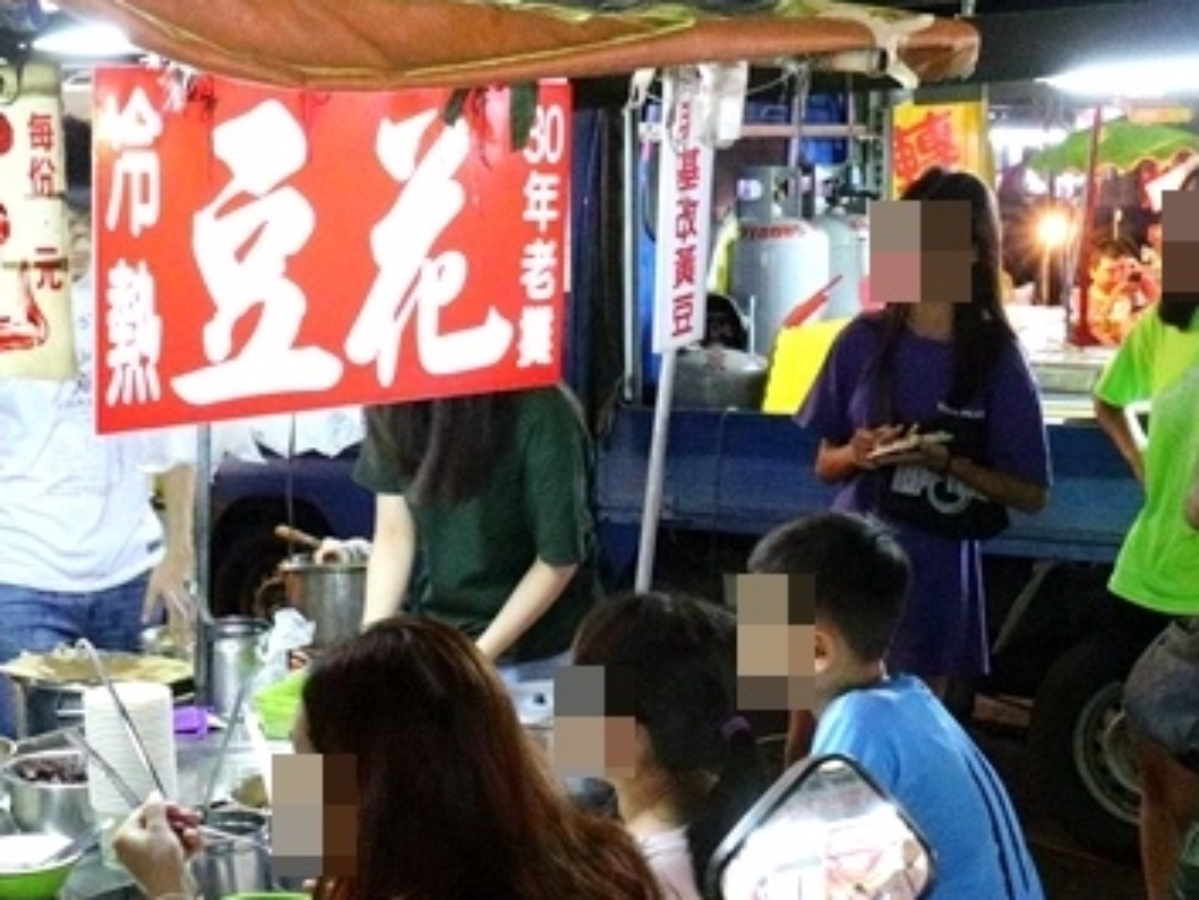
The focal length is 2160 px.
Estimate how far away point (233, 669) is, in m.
5.102
